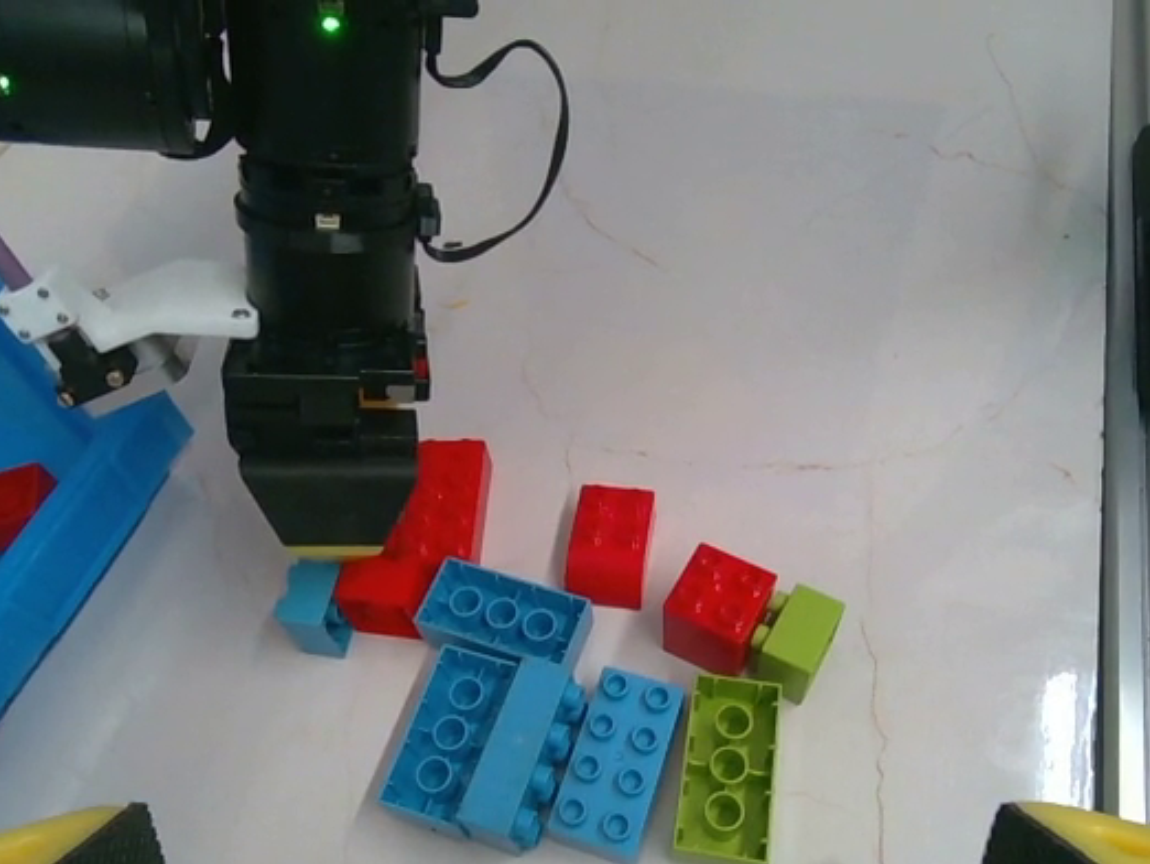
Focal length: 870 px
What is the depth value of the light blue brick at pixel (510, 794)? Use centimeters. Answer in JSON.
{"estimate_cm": 29.2}
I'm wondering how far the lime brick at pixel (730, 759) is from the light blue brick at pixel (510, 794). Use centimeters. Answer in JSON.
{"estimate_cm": 7.9}
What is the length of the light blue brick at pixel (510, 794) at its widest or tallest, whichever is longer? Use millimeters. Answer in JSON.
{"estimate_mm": 64}
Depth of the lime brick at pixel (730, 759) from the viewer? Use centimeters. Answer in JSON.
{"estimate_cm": 30.5}
